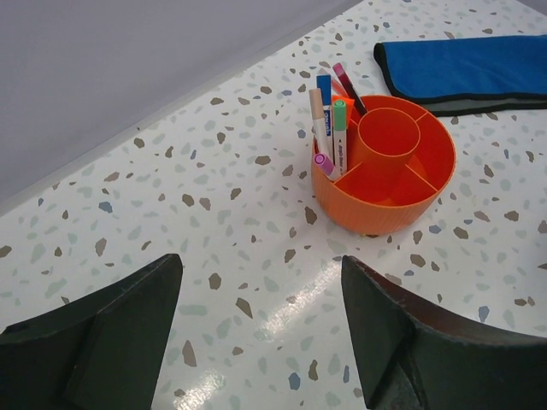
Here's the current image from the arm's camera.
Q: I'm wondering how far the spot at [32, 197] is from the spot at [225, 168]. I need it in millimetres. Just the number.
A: 250
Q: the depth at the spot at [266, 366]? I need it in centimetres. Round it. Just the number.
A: 34
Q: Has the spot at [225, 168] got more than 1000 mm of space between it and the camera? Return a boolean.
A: False
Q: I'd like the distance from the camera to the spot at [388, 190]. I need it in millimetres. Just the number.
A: 381
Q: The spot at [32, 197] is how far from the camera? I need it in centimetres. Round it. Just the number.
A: 42
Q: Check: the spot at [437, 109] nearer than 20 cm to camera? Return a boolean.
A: False
